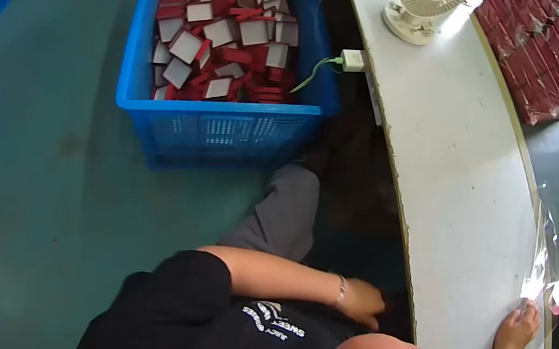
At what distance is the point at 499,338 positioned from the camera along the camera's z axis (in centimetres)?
49.3

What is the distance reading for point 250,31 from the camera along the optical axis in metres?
1.051

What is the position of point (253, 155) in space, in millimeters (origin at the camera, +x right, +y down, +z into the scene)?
(-87, -64, 1119)

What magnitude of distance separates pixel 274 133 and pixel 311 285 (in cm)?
59.1

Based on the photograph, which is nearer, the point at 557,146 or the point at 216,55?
the point at 557,146

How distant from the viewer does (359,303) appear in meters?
0.522

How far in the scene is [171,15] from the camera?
1.022m

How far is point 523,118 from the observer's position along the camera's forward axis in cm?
68.8

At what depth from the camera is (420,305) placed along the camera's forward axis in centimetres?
49.0

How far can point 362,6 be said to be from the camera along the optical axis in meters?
0.669

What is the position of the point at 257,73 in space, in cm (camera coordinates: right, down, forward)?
(-7.8, -35.2, 111.5)

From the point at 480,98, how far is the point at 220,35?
85.0 cm

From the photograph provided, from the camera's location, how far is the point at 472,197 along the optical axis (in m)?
0.583

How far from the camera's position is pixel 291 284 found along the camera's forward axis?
1.475 ft

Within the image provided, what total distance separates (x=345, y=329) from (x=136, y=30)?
88.0 centimetres

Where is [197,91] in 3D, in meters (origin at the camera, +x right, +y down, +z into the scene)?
(-0.269, -0.267, 1.035)

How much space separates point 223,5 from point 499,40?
904 mm

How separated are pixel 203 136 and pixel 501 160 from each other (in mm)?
813

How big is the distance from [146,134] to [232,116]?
0.909ft
